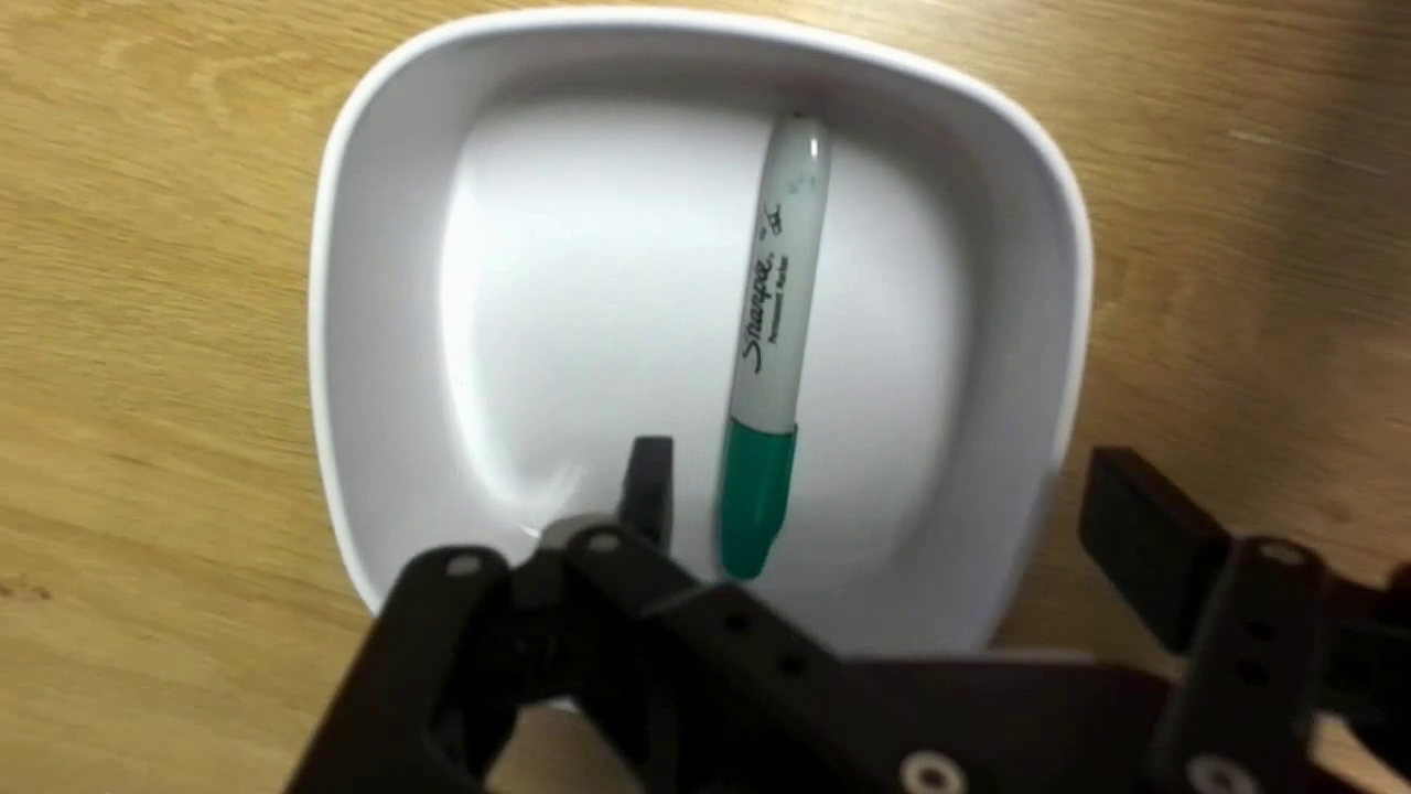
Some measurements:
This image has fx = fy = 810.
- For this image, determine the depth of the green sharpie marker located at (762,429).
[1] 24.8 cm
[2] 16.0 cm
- 1
